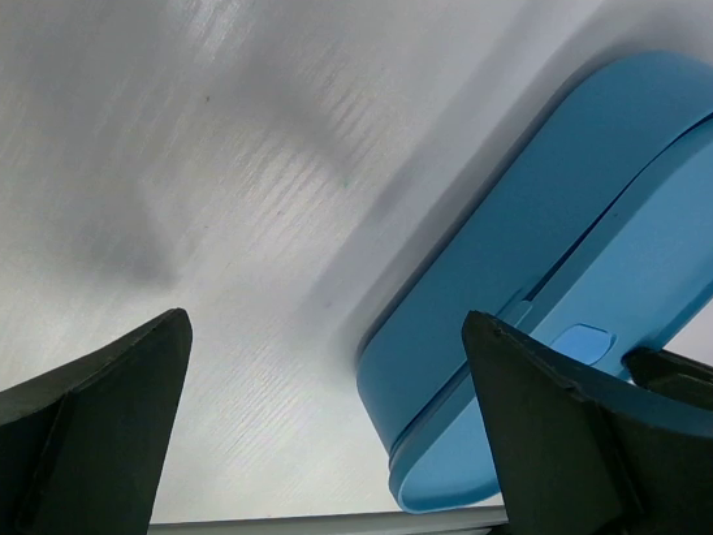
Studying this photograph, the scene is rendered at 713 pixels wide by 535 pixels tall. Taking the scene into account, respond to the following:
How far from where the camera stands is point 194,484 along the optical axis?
0.240m

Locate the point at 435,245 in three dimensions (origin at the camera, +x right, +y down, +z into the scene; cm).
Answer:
(3.0, -0.9, 19.8)

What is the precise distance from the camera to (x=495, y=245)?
17.3 centimetres

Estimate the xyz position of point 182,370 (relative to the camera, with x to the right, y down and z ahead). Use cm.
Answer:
(-4.9, 2.9, 14.1)

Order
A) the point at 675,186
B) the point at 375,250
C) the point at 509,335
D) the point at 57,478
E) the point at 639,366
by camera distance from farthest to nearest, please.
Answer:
the point at 639,366 → the point at 375,250 → the point at 675,186 → the point at 509,335 → the point at 57,478

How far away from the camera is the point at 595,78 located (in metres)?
0.160

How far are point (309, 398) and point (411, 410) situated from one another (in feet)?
0.204

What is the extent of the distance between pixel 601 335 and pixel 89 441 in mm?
179

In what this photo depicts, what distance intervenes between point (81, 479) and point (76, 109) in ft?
0.259

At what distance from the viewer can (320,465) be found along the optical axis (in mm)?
283

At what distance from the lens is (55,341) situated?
151 mm

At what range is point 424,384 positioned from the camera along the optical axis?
184 millimetres

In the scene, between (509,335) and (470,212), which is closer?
(509,335)

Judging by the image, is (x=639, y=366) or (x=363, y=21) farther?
(x=639, y=366)

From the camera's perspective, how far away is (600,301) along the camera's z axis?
17.9cm

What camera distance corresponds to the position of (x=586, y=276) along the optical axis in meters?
0.157

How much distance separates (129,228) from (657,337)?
0.214m

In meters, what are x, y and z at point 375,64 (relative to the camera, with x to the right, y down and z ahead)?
(0.005, -0.055, 0.136)

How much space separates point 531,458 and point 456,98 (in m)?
0.105

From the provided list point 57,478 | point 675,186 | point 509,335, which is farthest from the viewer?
point 675,186

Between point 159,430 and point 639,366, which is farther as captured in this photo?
point 639,366

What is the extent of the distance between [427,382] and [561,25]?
12.4 cm

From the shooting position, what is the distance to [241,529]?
0.296m
